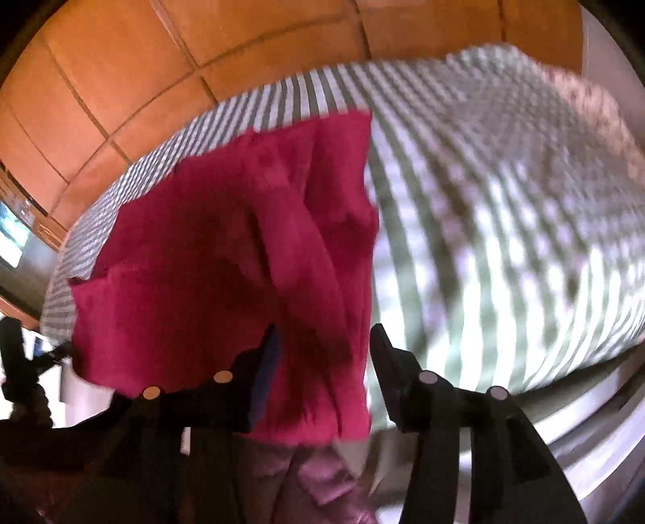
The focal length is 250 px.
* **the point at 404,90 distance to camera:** 31.0 cm.
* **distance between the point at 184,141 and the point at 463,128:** 54.6 cm.
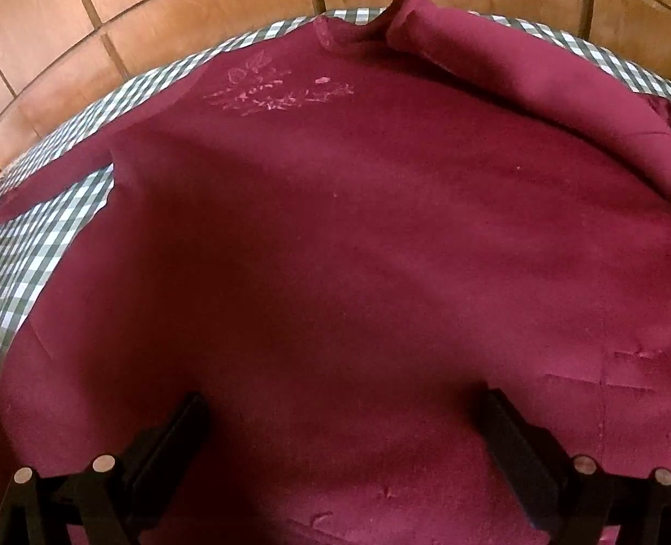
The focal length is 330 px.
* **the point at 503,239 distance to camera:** 12.1 cm.
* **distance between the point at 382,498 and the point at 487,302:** 7.4 cm.
